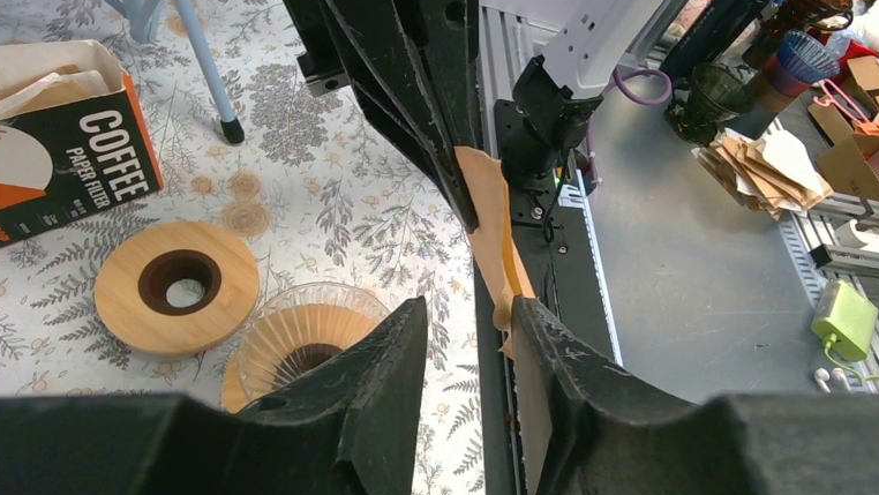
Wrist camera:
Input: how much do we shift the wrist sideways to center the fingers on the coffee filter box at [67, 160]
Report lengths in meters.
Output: 0.316m to the left
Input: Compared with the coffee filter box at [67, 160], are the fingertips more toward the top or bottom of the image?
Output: Bottom
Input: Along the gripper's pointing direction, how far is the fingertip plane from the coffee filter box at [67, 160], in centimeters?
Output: Approx. 21.2cm
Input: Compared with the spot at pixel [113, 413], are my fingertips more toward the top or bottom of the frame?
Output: Top
